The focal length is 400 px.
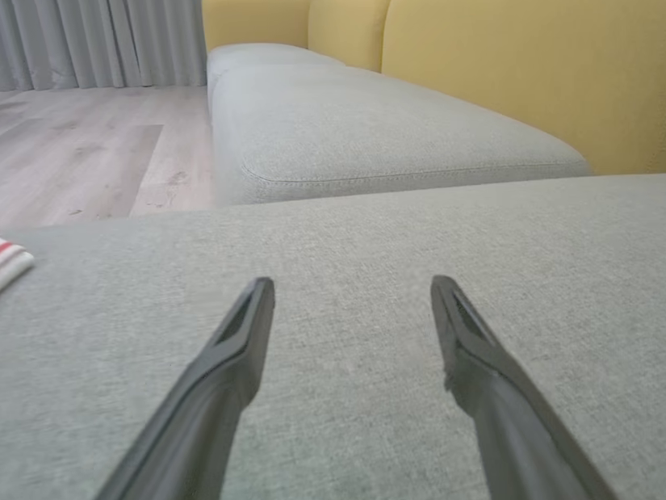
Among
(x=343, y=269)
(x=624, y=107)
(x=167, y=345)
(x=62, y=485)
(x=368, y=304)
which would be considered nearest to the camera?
(x=62, y=485)

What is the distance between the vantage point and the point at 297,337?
6.41 inches

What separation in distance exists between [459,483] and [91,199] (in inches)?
54.63

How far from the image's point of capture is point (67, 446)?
4.78 inches

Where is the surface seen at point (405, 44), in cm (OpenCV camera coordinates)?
(24.0, -67.5, 129.4)

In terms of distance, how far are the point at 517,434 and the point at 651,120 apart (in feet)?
2.32

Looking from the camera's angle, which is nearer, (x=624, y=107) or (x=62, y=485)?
(x=62, y=485)

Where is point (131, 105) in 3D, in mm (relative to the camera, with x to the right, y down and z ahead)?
(-1257, -906, 2525)

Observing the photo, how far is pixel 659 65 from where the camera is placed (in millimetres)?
537

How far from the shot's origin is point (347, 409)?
0.13m

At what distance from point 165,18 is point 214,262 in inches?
138.91

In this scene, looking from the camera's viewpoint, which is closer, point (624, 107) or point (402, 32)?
point (624, 107)

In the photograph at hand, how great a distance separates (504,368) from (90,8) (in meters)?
3.75

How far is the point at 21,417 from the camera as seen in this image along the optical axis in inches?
5.16

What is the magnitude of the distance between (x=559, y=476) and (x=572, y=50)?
82.8 cm

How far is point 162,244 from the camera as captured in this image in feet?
0.79

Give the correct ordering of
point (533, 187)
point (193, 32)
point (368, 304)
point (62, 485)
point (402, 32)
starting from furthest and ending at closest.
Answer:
1. point (193, 32)
2. point (402, 32)
3. point (533, 187)
4. point (368, 304)
5. point (62, 485)

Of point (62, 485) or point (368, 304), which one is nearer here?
point (62, 485)

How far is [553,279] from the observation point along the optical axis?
7.79 inches

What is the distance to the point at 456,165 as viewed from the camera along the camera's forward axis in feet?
1.74

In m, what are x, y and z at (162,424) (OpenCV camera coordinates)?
(-0.027, 0.028, 0.062)

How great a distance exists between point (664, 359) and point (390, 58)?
1461 mm

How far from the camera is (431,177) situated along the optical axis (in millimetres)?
519
